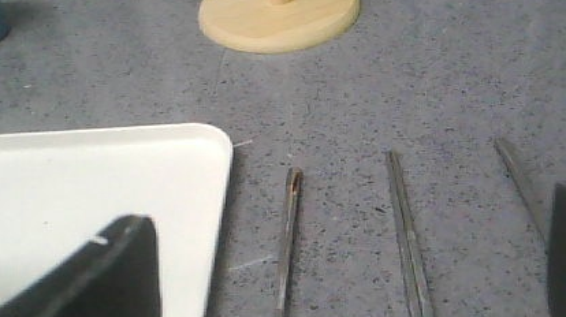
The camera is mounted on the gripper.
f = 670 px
Is the plate at <7, 205> less than 30 cm from where the fingers end? Return a boolean.
false
